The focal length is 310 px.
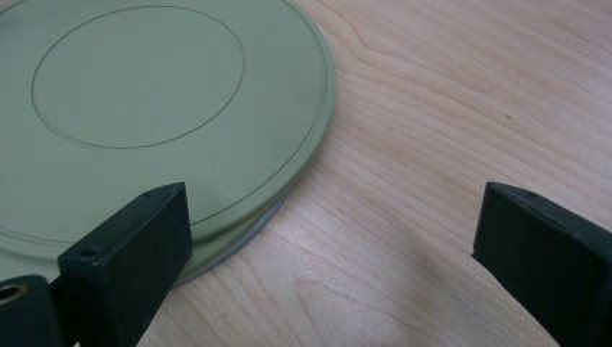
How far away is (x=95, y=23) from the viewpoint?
0.13 metres

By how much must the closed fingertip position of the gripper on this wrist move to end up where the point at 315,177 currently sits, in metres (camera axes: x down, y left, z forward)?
(-0.005, 0.005, 0.018)

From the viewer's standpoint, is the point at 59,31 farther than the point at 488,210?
Yes

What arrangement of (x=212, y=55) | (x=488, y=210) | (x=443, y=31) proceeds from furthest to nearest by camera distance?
(x=443, y=31)
(x=212, y=55)
(x=488, y=210)

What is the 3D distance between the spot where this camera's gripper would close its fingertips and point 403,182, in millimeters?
37

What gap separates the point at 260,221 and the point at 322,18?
0.13 meters

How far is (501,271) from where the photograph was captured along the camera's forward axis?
0.256 feet

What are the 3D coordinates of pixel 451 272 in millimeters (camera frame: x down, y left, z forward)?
(36, -53, 115)

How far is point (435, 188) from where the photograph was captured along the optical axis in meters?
0.13

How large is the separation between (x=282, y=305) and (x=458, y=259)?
0.07 m

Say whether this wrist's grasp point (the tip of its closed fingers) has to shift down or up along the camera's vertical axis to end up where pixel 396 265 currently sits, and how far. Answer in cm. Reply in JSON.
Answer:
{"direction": "down", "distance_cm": 2.7}

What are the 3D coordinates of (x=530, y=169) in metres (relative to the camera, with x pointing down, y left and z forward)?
(-0.001, -0.100, 0.139)

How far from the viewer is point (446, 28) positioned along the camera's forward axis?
18.4 centimetres

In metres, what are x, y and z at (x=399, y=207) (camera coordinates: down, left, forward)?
(0.014, -0.037, 0.126)

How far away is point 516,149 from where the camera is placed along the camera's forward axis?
144 millimetres

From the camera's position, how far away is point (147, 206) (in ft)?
0.23

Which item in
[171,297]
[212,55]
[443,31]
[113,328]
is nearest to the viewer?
[113,328]

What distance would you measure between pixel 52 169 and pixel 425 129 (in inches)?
5.63

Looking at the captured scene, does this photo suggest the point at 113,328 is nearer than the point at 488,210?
Yes

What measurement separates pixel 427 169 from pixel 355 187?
3.3 centimetres

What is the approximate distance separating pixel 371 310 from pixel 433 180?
60 millimetres

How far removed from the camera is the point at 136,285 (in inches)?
2.53

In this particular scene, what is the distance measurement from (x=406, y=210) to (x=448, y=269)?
0.086 ft

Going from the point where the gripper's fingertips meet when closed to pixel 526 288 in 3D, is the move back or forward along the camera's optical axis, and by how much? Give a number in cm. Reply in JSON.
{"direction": "back", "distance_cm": 4.1}

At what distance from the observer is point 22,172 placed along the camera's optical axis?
0.305ft

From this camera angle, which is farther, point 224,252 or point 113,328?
point 224,252

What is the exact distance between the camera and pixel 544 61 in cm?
17.5
